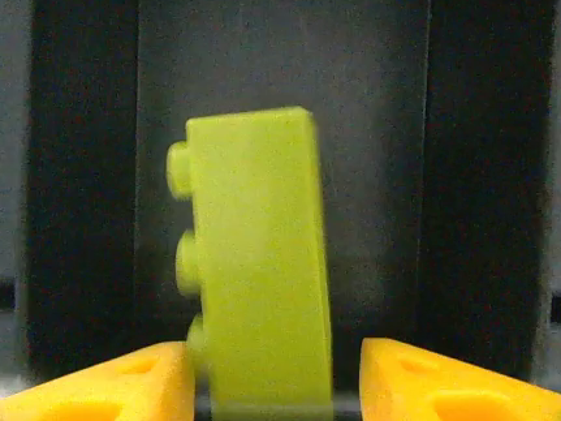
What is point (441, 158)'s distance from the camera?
0.159m

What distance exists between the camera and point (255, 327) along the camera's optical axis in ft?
0.319

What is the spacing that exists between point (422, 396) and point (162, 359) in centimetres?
4.0

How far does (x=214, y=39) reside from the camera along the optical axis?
16.7 cm

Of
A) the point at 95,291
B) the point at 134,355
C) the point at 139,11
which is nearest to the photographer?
the point at 134,355

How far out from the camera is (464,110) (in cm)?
14.2

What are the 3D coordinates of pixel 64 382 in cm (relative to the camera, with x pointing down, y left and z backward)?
(2.5, 3.2, -7.5)

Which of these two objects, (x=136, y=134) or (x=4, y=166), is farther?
(x=136, y=134)

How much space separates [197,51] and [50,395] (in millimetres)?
125

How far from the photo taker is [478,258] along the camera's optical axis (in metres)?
0.132

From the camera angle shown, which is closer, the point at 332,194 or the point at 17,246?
the point at 17,246

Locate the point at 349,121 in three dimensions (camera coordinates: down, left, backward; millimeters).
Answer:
(-30, -23, -172)

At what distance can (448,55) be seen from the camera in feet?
0.503

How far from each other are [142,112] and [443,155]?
99 mm

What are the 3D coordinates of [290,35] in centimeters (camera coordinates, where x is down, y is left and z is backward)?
(-5.8, -0.3, -16.8)

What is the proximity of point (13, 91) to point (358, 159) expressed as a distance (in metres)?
0.111

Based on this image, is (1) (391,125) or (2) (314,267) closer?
(2) (314,267)

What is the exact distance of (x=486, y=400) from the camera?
7.2cm

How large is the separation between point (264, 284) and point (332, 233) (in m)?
0.083

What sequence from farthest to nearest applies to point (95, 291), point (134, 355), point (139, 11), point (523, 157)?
point (139, 11), point (95, 291), point (523, 157), point (134, 355)

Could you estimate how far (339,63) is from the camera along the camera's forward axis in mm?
170

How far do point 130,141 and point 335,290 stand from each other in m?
0.085

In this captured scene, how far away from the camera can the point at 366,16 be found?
168mm
